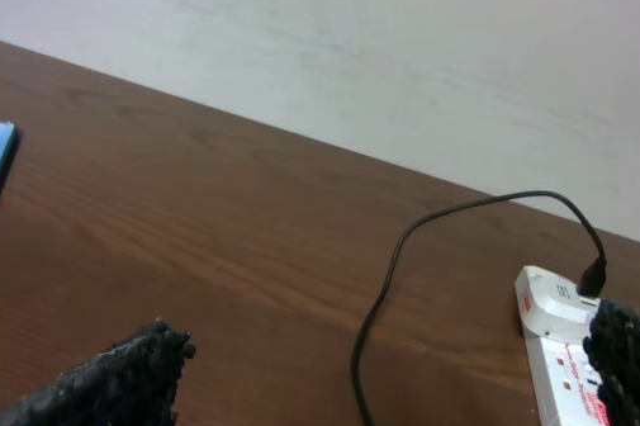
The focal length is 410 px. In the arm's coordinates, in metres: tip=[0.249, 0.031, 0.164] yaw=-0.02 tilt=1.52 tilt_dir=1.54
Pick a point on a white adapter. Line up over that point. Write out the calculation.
White adapter: at (556, 311)
Going straight down, the gripper lands: below the image
Error right in the image ≈ 0.174 m
Error up in the image ≈ 0.175 m
Image right, in the arm's axes = (cos(yaw), sin(yaw)) = (cos(-0.02), sin(-0.02)) = (1.000, -0.020)
Image up, in the arm's axes = (-sin(yaw), cos(yaw)) = (0.020, 1.000)
Move = error right · image right + error up · image up = 0.174 · (1.000, -0.020) + 0.175 · (0.020, 1.000) = (0.177, 0.172) m
New position = tip + move = (0.249, 0.031) + (0.177, 0.172) = (0.426, 0.203) m
Length of the move = √(0.177² + 0.172²) = 0.247 m
Lined up before moving (within 0.02 m)? 0.247 ≥ 0.02, so no
